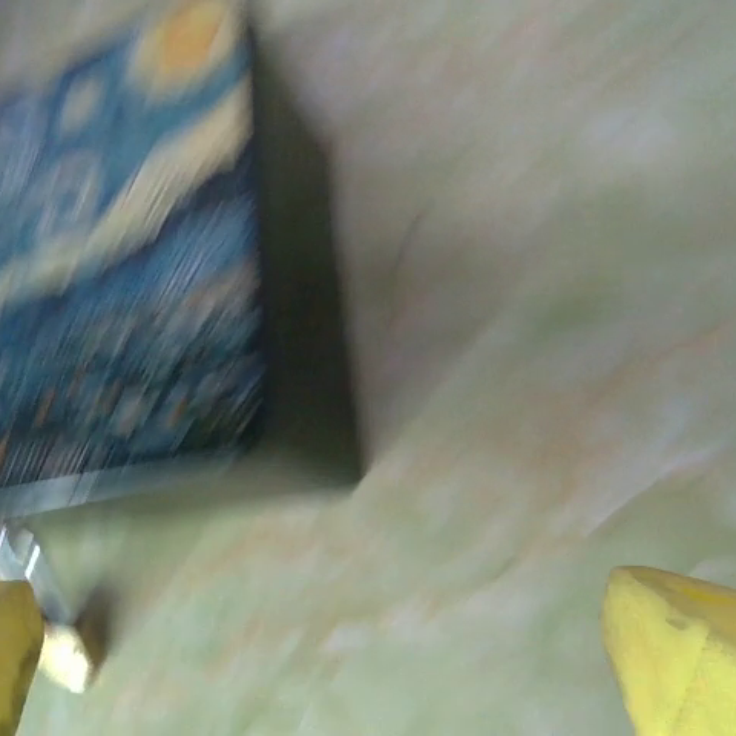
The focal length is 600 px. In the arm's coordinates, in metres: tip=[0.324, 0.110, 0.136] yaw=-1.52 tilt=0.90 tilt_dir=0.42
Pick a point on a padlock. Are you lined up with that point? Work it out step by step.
Padlock: at (59, 652)
Where the gripper would land if lowered straight down: (474, 604)
Gap right in the picture: about -0.161 m
Gap up in the picture: about -0.015 m
Picture right, in the arm's axes = (cos(yaw), sin(yaw)) = (cos(-1.52), sin(-1.52)) = (0.051, -0.999)
Picture up, in the arm's axes = (-sin(yaw), cos(yaw)) = (0.999, 0.051)
Move = gap right * picture right + gap up * picture up = -0.161 * (0.051, -0.999) + (-0.015) * (0.999, 0.051) = (-0.023, 0.160) m
Target = tip + move = (0.324, 0.110) + (-0.023, 0.160) = (0.301, 0.270) m
Distance to move = sqrt((-0.023)^2 + 0.160^2) = 0.162 m
Lined up (within 0.02 m)? 0.162 >= 0.02, so no
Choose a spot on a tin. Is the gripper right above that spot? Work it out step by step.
Tin: at (43, 292)
Where the gripper would land if lowered straight down: (474, 604)
Gap right in the picture: about -0.113 m
Gap up in the picture: about 0.100 m
Picture right, in the arm's axes = (cos(yaw), sin(yaw)) = (cos(-1.52), sin(-1.52)) = (0.051, -0.999)
Picture up, in the arm's axes = (-sin(yaw), cos(yaw)) = (0.999, 0.051)
Move = gap right * picture right + gap up * picture up = -0.113 * (0.051, -0.999) + 0.100 * (0.999, 0.051) = (0.094, 0.118) m
Target = tip + move = (0.324, 0.110) + (0.094, 0.118) = (0.418, 0.228) m
Distance to move = sqrt(0.094^2 + 0.118^2) = 0.151 m
Lined up (within 0.02 m)? 0.151 >= 0.02, so no
